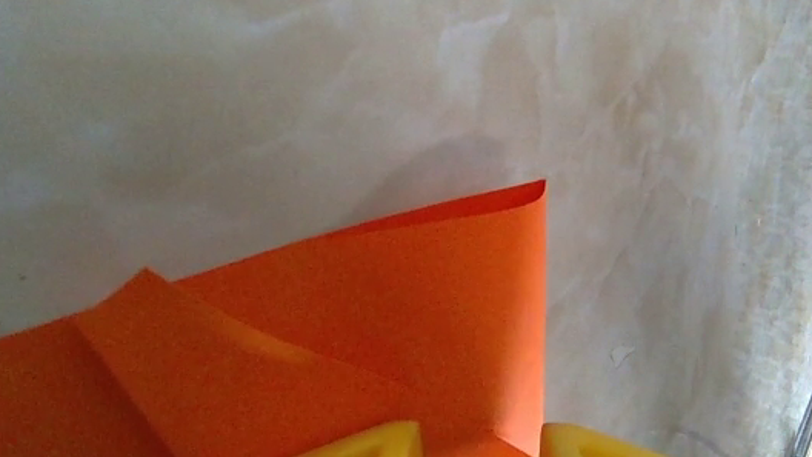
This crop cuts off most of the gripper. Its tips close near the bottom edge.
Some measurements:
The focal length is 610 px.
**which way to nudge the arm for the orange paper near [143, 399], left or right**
To reach the orange paper near [143, 399], the hand has to go left.

